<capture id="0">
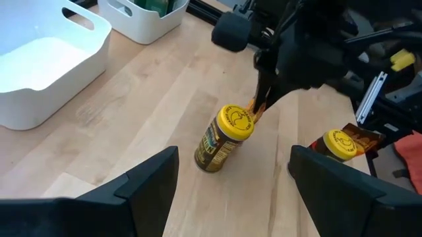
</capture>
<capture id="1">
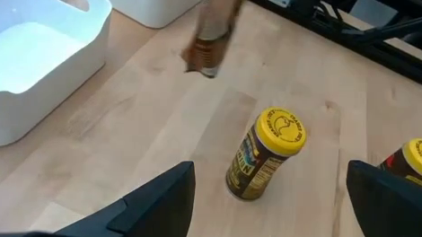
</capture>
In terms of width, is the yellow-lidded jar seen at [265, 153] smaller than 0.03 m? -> no
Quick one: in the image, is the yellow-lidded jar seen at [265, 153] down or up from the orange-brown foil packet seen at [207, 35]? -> down
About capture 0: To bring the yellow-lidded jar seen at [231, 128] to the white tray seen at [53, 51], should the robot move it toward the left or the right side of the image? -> left
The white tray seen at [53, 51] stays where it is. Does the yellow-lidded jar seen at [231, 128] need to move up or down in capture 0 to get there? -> up
